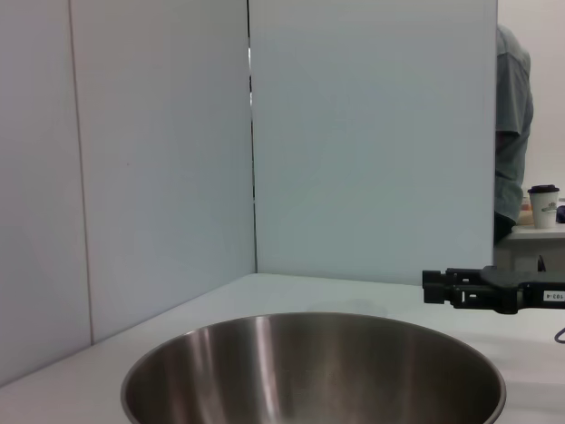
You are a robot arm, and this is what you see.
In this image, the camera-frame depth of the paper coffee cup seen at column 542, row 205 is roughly 61.8 in.
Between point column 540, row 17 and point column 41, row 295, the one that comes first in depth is point column 41, row 295.
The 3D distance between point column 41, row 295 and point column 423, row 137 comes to 22.4 in.
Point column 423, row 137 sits 33.1 in from the camera.
